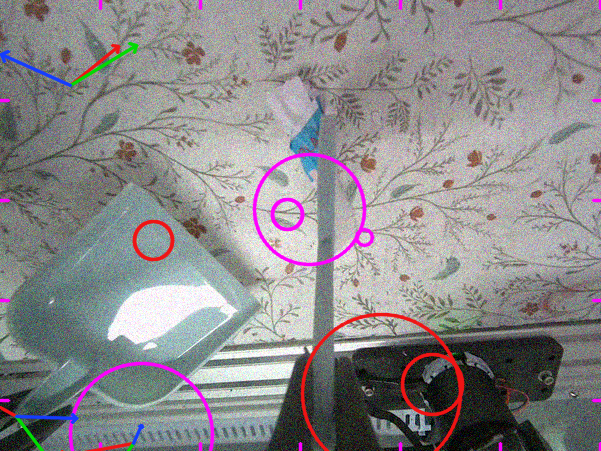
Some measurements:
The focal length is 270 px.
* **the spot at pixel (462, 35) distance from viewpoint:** 16.7 cm.
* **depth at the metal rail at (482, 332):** 24.3 cm.
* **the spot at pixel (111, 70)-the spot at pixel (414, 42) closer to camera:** The spot at pixel (414, 42).
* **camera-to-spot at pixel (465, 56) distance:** 17.1 cm.
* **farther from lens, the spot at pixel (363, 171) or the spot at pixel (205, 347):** The spot at pixel (205, 347).
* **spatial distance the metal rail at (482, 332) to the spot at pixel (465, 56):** 22.7 cm.
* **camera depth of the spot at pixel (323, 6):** 17.2 cm.
